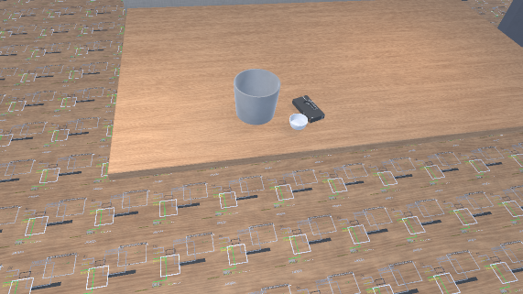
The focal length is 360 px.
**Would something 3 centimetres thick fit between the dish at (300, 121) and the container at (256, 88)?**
Yep.

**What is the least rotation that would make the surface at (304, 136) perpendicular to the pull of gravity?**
0°.

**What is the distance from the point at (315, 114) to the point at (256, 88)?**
21 centimetres.

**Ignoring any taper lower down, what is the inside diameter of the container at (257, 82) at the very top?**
13 centimetres.

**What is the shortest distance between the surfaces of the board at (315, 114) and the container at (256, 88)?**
7 centimetres.

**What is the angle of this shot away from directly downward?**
43°.

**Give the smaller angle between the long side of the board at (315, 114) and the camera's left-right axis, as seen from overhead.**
62°.

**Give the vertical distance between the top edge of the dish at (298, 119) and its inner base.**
2 centimetres.

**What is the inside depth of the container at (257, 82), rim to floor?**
11 centimetres.

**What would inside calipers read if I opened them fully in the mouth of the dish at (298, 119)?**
5 centimetres.

